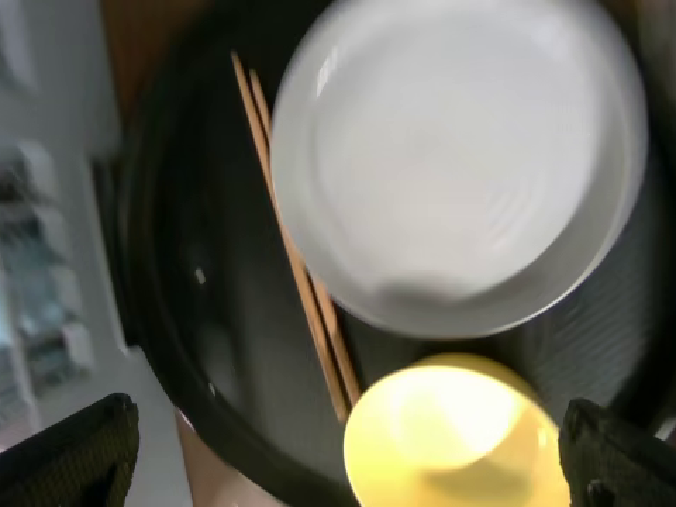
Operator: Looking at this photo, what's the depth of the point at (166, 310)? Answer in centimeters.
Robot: About 35.9 centimeters
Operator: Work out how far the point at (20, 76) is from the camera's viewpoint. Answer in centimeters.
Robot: About 28.6 centimeters
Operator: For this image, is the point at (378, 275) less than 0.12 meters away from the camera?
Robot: No
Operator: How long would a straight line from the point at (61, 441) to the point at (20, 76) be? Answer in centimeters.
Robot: About 29.8 centimeters
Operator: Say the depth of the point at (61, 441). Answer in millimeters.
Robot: About 72 millimeters
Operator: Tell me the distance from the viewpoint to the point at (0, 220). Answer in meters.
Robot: About 0.277 meters
